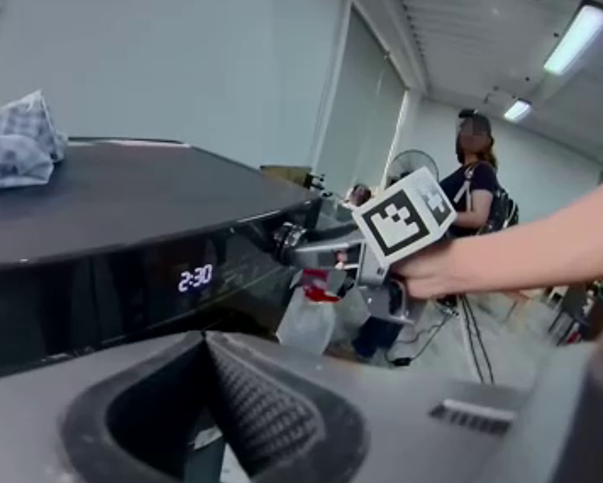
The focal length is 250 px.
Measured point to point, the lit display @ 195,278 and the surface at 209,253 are 29 mm apart.
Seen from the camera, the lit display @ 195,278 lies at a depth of 234 mm.
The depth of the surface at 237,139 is 1191 mm.
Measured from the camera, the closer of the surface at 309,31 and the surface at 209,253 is the surface at 209,253.
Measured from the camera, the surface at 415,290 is 305 mm away.
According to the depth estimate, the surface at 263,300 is 385 mm from the camera.
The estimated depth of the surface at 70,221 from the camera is 148 mm.
